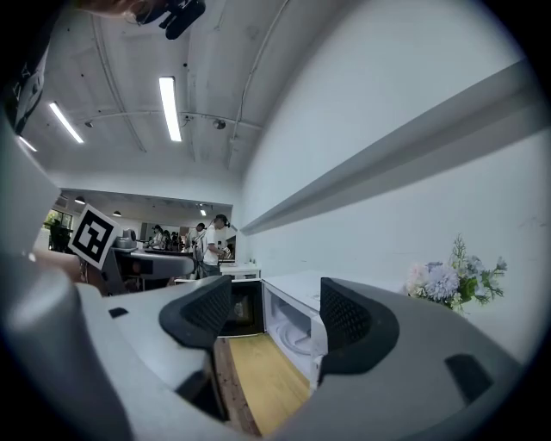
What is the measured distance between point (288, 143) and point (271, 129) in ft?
2.29

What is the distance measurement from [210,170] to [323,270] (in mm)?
3310

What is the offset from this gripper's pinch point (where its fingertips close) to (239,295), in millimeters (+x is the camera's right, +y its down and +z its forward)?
(-132, 257, 352)

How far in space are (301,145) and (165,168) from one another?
3.34 m

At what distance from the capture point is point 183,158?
2.72m

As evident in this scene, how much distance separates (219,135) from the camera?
7.271ft

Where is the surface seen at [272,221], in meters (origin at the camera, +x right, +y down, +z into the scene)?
(-0.031, 0.068, 1.628)

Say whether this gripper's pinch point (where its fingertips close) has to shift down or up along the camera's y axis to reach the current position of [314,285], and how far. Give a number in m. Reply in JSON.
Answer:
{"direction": "down", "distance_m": 0.162}

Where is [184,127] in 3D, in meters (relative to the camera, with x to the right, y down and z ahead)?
(-1.693, -1.678, 1.859)

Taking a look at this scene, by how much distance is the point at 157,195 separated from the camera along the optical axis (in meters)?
2.36

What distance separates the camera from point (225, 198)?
3058 mm

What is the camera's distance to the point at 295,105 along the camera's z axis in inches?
38.90

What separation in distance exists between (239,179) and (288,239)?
260.1 centimetres

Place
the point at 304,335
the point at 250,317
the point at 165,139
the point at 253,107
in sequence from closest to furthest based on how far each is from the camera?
the point at 304,335
the point at 250,317
the point at 253,107
the point at 165,139

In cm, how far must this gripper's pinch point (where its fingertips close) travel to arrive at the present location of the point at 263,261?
176.6

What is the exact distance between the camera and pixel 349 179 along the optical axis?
0.67 m

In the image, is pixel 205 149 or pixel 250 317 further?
pixel 205 149

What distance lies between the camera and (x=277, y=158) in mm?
1262

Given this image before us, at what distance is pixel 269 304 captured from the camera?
18.37 inches

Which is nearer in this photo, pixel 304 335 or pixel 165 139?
pixel 304 335

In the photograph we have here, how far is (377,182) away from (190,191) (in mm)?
3330

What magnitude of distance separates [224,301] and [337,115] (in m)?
0.87

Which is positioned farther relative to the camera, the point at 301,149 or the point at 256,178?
the point at 256,178

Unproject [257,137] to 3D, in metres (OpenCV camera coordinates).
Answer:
(-0.319, -1.474, 2.197)

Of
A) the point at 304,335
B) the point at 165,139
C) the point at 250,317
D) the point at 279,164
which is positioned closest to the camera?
the point at 304,335

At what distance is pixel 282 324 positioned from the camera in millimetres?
445

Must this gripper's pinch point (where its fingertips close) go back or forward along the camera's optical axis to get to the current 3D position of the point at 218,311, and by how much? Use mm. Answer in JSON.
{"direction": "back", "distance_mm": 37}
